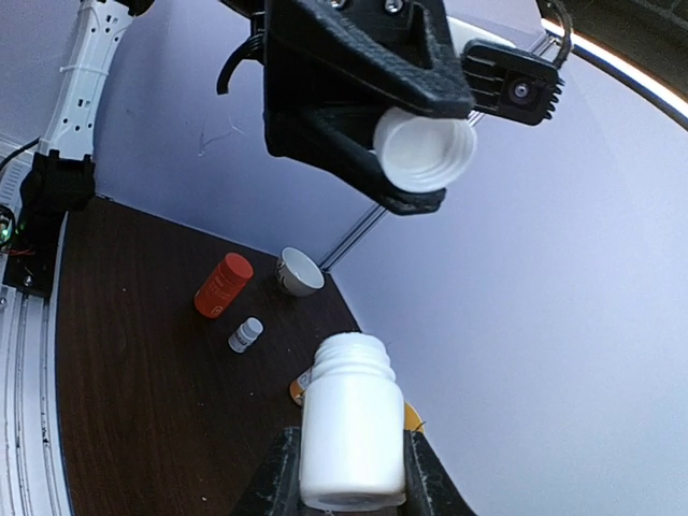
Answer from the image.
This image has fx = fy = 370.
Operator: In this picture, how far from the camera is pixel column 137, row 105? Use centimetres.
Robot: 52 centimetres.
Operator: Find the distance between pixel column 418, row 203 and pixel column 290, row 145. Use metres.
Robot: 0.06 metres.
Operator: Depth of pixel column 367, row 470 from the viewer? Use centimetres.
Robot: 7 centimetres.
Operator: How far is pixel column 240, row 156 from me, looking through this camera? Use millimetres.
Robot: 702 millimetres.
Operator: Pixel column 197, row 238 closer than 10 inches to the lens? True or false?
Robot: False.
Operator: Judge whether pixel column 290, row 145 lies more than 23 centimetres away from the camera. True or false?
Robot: False.
